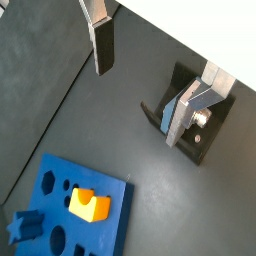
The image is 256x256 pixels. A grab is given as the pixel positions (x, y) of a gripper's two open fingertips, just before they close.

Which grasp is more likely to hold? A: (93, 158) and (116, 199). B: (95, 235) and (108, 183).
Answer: B

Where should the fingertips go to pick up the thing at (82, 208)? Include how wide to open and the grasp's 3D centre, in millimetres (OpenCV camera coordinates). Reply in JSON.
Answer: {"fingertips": [[88, 223], [95, 192]], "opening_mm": 42, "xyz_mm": [-59, 106, 280]}

